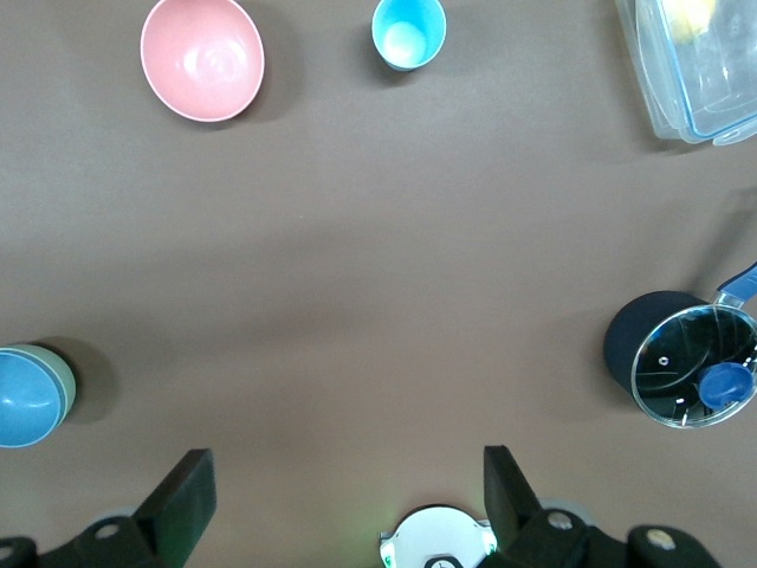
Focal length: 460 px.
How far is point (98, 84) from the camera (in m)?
0.555
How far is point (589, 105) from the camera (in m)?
0.567
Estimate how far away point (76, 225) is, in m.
0.600
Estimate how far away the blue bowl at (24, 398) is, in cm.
62.9
